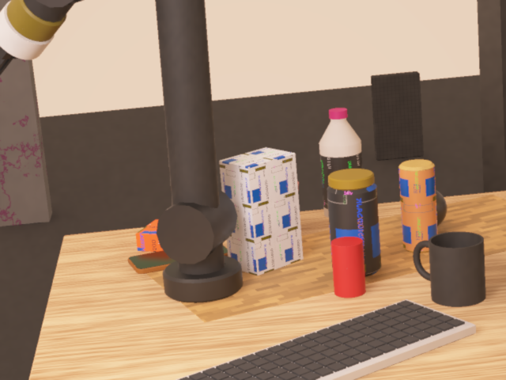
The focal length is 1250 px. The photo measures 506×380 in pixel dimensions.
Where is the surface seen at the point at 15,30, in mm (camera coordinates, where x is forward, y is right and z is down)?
(1720, -327, -219)

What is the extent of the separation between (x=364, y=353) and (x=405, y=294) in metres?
0.240

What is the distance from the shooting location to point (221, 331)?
1.647 m

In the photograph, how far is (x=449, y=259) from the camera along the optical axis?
164.5cm

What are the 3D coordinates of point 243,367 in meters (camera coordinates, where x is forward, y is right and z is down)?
(1.484, -0.012, 0.211)

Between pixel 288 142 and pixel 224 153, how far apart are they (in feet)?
0.995

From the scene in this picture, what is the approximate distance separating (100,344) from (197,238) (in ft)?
0.674

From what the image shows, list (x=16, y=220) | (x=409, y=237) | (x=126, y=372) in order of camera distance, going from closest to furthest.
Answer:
(x=126, y=372)
(x=409, y=237)
(x=16, y=220)

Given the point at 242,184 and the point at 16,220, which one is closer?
the point at 242,184

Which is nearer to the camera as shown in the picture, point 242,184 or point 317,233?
point 242,184

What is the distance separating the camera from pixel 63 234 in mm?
4380

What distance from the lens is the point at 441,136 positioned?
5309 millimetres

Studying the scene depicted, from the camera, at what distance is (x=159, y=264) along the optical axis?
1910 mm

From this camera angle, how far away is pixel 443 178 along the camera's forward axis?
15.328 feet

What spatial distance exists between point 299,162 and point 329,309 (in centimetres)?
340.4

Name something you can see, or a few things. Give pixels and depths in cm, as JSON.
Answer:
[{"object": "cylinder", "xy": [348, 267], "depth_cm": 171.2}, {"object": "keyboard", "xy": [348, 347], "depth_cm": 151.8}]

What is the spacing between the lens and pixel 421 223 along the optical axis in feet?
6.117

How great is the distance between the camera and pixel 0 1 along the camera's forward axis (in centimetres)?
432.5
